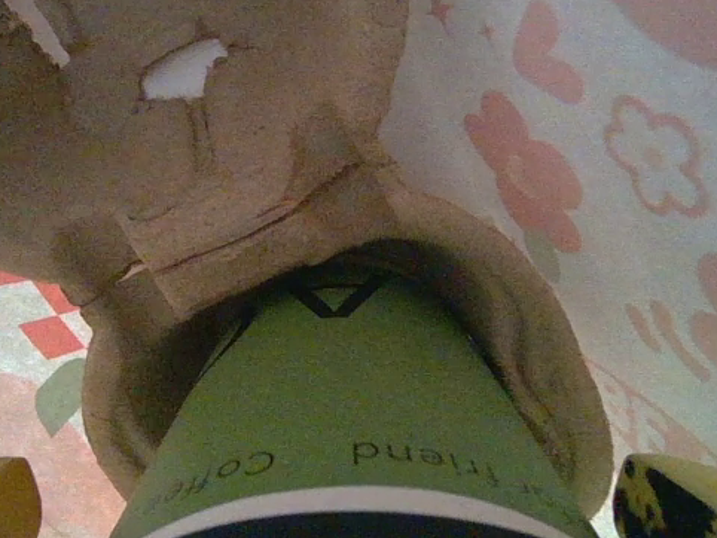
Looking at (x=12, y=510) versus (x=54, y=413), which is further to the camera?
(x=54, y=413)

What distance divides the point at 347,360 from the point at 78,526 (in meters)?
0.149

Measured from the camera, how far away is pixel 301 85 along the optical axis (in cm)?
11.1

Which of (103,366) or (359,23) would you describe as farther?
(103,366)

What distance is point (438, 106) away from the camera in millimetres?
146

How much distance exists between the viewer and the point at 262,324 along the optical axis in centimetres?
10.8

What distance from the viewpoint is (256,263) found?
11.3cm

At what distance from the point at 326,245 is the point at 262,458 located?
0.051m

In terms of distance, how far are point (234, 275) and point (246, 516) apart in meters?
0.059

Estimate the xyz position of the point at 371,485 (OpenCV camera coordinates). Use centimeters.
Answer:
(0.1, 2.4, 6.5)

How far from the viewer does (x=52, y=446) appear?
0.173 meters

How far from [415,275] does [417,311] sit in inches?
0.71

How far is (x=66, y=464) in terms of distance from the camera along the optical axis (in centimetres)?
17.6

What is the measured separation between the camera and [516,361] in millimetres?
125

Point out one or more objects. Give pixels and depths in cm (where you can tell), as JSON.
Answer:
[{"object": "takeout coffee", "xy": [339, 459], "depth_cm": 6.9}, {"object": "pulp carrier", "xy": [145, 131]}]

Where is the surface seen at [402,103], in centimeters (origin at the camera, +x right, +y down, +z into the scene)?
(1.1, -4.1, 14.5)

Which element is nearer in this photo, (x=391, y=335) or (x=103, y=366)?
(x=391, y=335)

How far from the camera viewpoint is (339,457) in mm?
70
